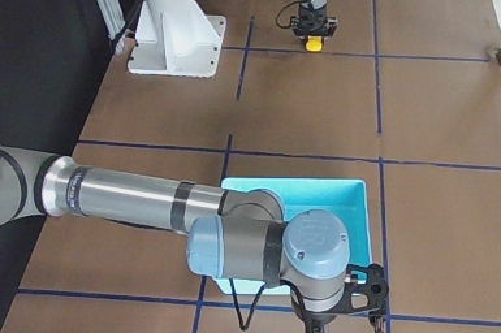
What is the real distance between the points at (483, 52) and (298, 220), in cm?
116.4
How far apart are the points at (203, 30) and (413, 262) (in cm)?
89.5
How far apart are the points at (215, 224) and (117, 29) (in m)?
1.058
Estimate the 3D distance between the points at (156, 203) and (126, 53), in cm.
90.3
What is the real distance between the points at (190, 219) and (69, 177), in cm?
19.6
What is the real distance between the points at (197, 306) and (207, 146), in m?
0.428
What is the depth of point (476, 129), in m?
1.300
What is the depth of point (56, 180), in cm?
71.7
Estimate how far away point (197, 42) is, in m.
1.447
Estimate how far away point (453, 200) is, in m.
1.171
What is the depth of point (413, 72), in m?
1.430
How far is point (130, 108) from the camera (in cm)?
134.6
